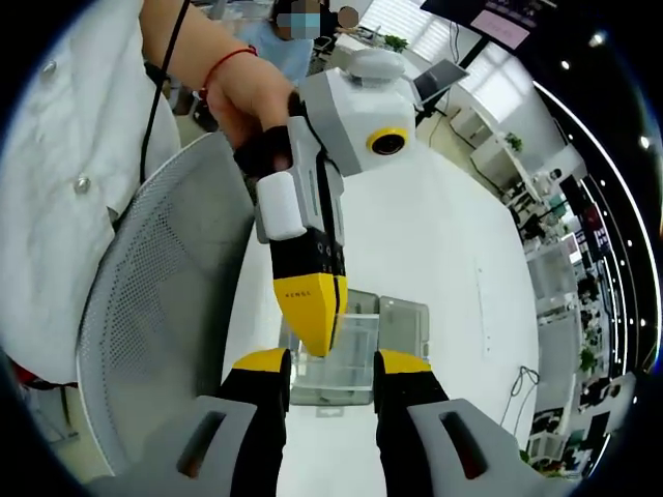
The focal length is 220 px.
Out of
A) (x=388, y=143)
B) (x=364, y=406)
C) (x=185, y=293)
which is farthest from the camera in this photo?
(x=364, y=406)

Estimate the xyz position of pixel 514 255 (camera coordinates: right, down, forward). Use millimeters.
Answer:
(799, 8, 718)

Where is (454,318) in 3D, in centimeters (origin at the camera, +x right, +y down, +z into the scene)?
(27.0, 14.3, 41.6)

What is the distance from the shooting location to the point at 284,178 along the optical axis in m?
0.10

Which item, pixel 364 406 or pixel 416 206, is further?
pixel 416 206

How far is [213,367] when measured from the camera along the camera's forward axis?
245mm

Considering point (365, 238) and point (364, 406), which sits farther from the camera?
point (365, 238)

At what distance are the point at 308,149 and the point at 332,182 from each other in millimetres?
45

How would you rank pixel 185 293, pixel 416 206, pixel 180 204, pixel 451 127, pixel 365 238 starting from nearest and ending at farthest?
pixel 180 204 → pixel 185 293 → pixel 365 238 → pixel 416 206 → pixel 451 127

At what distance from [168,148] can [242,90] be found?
0.405 ft

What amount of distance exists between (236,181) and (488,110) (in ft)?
18.30

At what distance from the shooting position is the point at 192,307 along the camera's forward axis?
23.6 cm

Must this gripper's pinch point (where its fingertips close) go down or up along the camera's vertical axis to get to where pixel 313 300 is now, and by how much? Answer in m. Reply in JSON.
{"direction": "up", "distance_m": 0.039}

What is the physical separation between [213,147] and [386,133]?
0.19 m

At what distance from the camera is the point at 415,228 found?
0.47 metres

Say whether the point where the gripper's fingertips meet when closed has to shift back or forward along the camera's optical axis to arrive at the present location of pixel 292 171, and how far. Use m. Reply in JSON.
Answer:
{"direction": "back", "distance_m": 0.026}

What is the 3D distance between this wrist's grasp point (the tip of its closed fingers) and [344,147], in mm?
131

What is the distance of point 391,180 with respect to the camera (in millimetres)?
508

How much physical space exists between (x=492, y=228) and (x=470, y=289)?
1.290ft

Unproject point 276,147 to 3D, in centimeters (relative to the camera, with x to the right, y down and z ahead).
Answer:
(-2.9, -5.5, 10.2)

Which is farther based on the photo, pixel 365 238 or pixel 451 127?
pixel 451 127

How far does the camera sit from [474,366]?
15.35 inches

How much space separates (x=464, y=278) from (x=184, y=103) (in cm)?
131.6

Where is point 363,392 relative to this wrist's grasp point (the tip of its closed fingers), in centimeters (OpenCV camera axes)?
(3.8, 12.8, 12.8)

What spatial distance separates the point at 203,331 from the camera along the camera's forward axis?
0.822 feet

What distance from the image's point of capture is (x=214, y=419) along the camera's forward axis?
0.152 ft

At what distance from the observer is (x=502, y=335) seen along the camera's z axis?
479 mm
